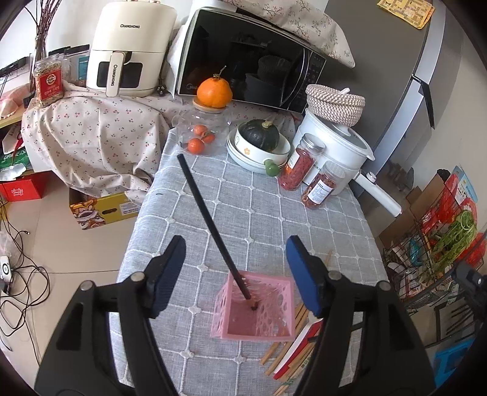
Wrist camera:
width of the squash at x=261, y=134 in scene: 10.3 cm
which farther the squash at x=261, y=134 or the pink basket at x=271, y=322: The squash
camera depth of the microwave at x=269, y=69: 45.4 cm
